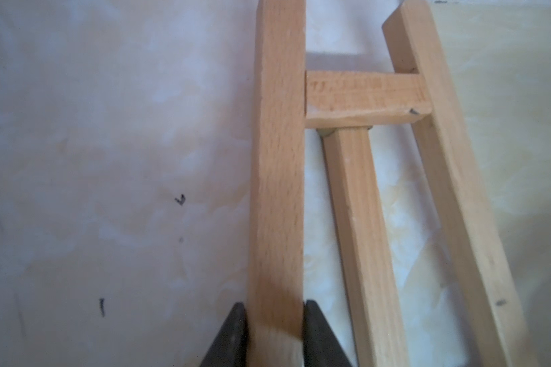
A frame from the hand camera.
[request] distance left right from fingers to the wooden strip at pixel (456, 184)? A rough figure will do. Use a full sentence.
[reply] The side offset from the fingertips to the wooden strip at pixel (456, 184) works out to 0.08 metres to the right.
[request] Along the line the hand is pointing, how far ahead of the fingertips does the wooden strip at pixel (456, 184) lie? A rough figure will do. Use a full sentence.
[reply] Along the gripper's pointing direction, the wooden strip at pixel (456, 184) lies ahead of the fingertips by 0.03 metres.
[request] Give the up/down error between the gripper's forward axis and the wooden strip at pixel (456, 184), measured in the wrist camera view. A rough figure will do. Use a full sentence.
[reply] In the tool frame, the up-or-down offset from the tool line to the wooden strip at pixel (456, 184) is 0.04 metres up.
